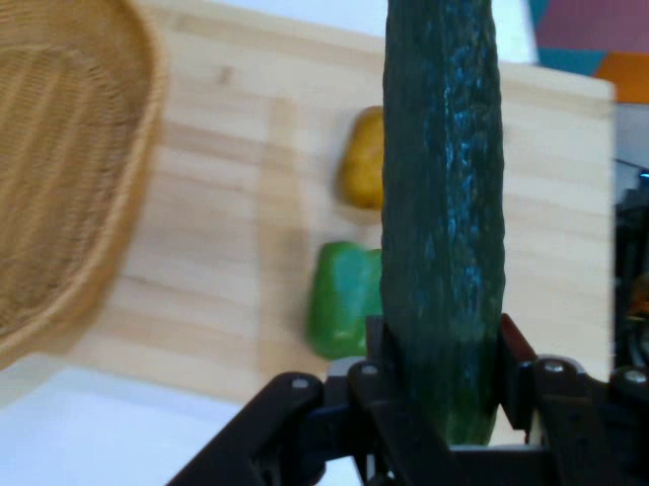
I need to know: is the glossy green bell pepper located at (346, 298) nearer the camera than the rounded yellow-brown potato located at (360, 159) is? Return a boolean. true
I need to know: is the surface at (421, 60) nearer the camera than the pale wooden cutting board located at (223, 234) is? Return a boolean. true
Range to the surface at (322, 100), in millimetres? 535
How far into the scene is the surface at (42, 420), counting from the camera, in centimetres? 41.9
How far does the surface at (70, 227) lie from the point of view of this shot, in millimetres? 471
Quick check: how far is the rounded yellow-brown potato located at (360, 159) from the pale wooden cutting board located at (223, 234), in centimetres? 12.1
